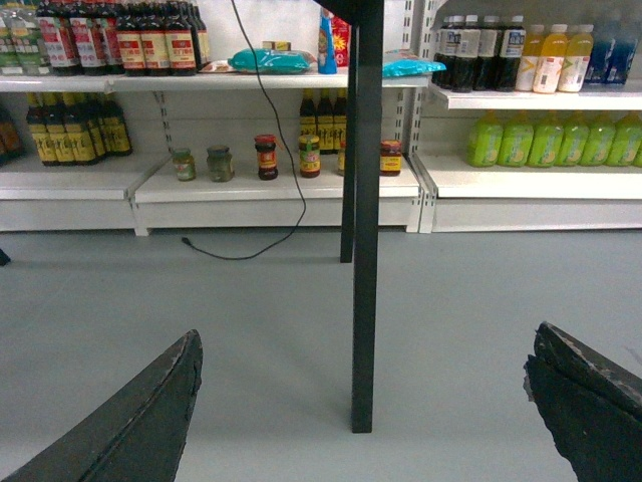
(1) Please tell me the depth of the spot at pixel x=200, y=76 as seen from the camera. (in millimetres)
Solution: It's 1169 millimetres away.
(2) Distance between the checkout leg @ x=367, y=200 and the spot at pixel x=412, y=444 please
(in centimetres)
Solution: Estimated: 44.6 centimetres.
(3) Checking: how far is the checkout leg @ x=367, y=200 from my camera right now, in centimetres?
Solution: Depth: 62.0 centimetres.
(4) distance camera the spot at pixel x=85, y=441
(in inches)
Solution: Close to 2.6 inches.
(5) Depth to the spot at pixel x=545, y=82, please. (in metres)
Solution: That's 1.213 metres.
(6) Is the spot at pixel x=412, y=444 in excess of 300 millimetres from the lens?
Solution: Yes
